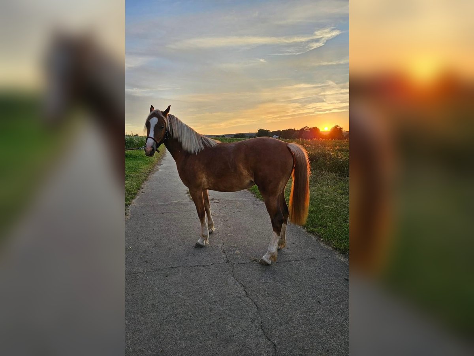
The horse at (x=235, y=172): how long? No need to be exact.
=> 203 cm.
